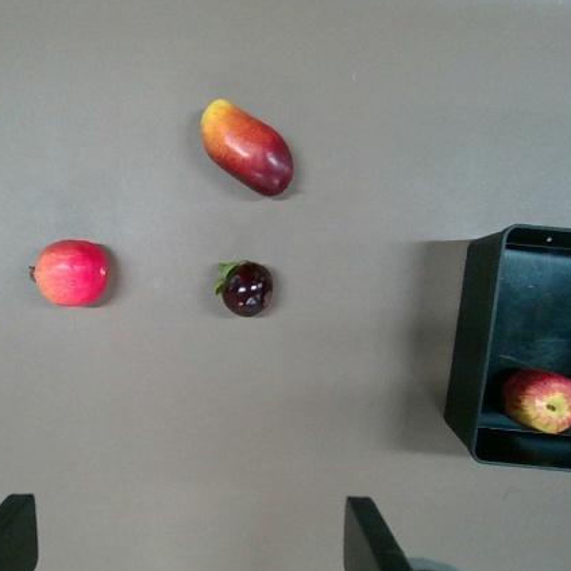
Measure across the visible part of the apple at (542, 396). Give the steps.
Physical span ≈ 6.5 cm
Endpoints: (534, 430), (549, 372)
Apparent span = √((549 - 534)² + (430 - 372)²) = 60 px
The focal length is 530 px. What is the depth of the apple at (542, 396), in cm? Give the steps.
Depth = focal length × physical span / apparent span = 530 × 6.5 / 60 = 57.4 cm
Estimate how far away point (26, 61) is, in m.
0.599
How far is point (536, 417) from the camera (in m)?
0.560
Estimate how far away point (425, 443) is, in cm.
63.5
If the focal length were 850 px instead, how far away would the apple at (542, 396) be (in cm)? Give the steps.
Depth = focal length × physical span / apparent span = 850 × 6.5 / 60 = 92.1 cm
